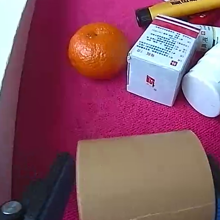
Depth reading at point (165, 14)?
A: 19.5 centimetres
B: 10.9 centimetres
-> A
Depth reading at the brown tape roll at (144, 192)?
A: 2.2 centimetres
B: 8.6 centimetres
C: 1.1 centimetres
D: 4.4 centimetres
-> B
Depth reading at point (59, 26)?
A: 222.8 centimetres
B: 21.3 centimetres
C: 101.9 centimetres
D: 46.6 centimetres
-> B
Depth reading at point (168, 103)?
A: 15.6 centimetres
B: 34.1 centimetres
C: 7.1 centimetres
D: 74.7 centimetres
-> A
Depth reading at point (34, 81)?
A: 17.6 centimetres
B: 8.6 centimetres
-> A
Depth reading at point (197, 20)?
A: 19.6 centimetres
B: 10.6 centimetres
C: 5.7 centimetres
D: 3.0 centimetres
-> A
